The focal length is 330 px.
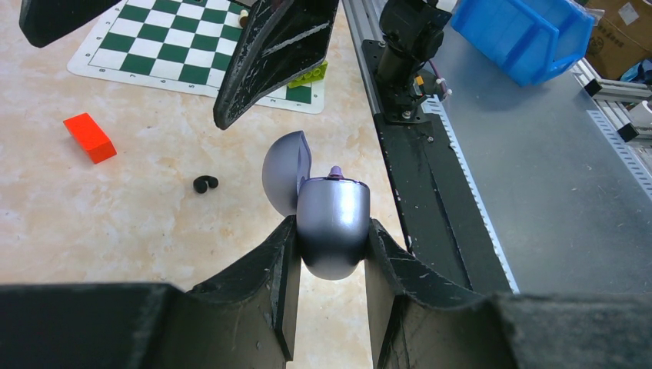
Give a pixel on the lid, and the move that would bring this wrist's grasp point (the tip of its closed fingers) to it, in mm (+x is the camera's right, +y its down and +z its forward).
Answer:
[283,173], offset (-18, -23, -24)

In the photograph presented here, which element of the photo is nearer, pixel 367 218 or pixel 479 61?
pixel 367 218

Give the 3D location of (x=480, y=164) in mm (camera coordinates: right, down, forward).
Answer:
(226, -31, 503)

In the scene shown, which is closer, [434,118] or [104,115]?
[104,115]

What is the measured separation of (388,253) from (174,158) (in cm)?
35.5

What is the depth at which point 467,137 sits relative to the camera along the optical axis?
53.0 cm

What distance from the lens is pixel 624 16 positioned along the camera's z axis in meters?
2.34

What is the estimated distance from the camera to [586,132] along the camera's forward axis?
61.7 centimetres

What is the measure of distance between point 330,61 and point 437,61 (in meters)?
0.22

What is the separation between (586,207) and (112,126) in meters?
0.67

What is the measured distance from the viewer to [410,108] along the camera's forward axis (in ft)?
1.68

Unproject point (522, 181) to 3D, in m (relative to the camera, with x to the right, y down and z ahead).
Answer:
(0.292, -0.005, 0.504)

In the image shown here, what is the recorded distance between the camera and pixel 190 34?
20.08 inches

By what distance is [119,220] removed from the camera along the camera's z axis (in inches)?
13.20

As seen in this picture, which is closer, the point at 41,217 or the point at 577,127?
the point at 41,217

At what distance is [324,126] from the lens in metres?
0.47

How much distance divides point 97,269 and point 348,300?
0.24 meters

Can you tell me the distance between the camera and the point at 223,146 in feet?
1.36
